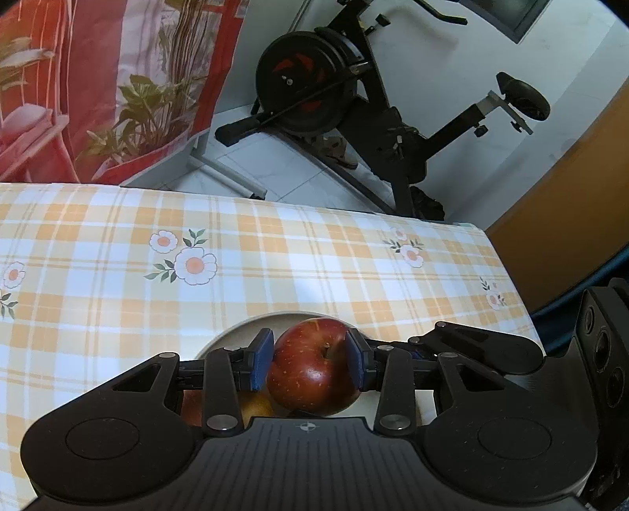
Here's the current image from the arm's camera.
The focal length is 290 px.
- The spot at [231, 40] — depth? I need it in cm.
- Maybe 58.1cm.
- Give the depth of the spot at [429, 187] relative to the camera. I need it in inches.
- The depth is 51.1in.
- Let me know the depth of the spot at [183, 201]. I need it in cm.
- It's 28.3cm away.
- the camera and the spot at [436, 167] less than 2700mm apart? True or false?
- true
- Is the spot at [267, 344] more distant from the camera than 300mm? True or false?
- false
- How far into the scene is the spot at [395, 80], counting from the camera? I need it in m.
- Depth: 1.077m.
